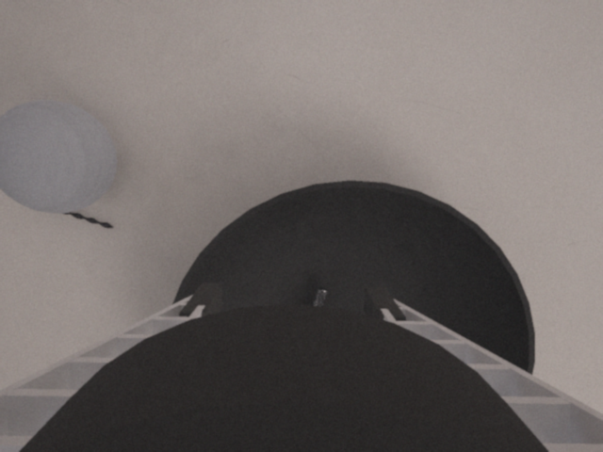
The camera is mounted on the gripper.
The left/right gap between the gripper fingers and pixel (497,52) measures 11 centimeters right.
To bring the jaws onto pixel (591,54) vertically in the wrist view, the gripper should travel 12 centimeters up.
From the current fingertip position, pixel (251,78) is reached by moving 2 centimeters left, 10 centimeters up and 7 centimeters forward.
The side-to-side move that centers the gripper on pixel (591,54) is 16 centimeters right.
